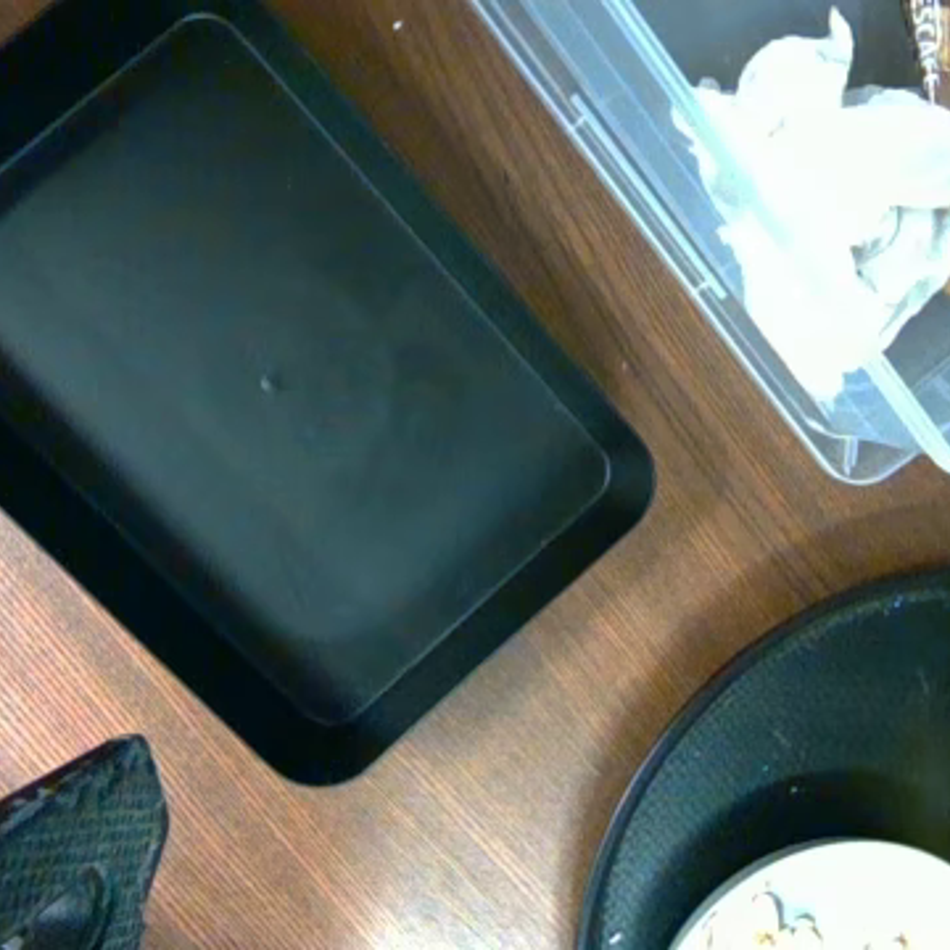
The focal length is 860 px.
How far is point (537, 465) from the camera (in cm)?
36.7
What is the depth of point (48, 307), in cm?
32.9
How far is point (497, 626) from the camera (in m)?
0.36
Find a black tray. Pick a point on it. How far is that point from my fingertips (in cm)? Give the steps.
Where the fingertips would meet: pixel (577, 781), depth ≈ 9.5 cm
Black tray: pixel (135, 267), depth ≈ 33.3 cm
Forward = object depth - fingertip depth = 33.3 - 9.5 = 23.8 cm
Right of the fingertips ≈ -17.5 cm
Down from the fingertips ≈ -11.6 cm
Total distance = √(forward² + right² + down²) = √(23.8² + (-17.5)² + (-11.6)²) = 31.7 cm
